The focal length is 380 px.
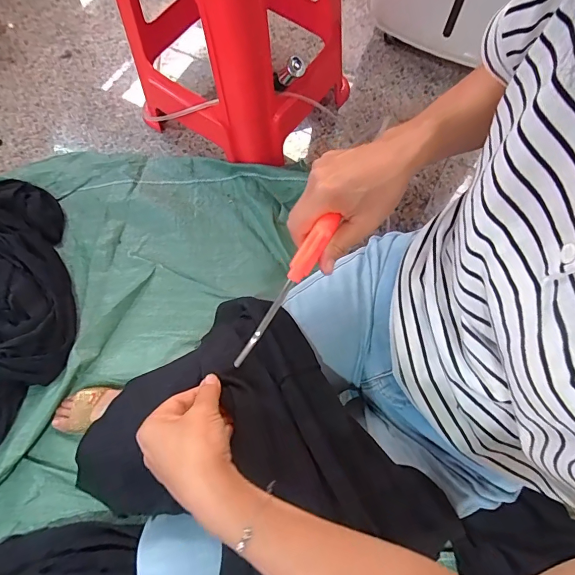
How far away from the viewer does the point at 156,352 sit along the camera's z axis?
0.82 m

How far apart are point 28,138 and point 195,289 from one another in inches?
24.47

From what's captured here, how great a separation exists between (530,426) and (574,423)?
0.05m

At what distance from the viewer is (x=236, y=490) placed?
277mm

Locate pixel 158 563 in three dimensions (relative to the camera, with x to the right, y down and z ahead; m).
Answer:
(-0.124, 0.265, 0.369)

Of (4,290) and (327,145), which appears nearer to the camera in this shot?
(4,290)

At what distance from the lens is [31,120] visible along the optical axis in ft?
3.35

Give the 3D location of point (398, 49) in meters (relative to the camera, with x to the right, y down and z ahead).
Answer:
(0.315, -0.674, 1.087)

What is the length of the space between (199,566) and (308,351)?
22.9cm

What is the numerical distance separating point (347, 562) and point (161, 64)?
1.23 meters

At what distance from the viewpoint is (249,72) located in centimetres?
74.4

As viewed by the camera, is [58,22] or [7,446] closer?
[7,446]

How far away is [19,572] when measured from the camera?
0.67m

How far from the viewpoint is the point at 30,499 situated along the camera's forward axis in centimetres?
74.0

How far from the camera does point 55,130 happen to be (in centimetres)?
101.4

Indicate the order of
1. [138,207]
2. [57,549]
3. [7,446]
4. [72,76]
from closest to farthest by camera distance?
[57,549] < [7,446] < [138,207] < [72,76]

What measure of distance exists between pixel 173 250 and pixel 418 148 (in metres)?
0.68

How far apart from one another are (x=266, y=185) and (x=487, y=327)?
68.1cm

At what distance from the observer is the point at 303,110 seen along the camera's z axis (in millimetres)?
883

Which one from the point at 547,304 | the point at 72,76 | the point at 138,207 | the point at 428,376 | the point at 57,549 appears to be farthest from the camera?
the point at 72,76

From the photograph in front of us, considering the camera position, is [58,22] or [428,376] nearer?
[428,376]

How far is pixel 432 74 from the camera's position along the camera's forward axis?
1062mm

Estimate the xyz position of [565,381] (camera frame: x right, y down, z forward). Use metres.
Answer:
(0.170, 0.058, 0.236)
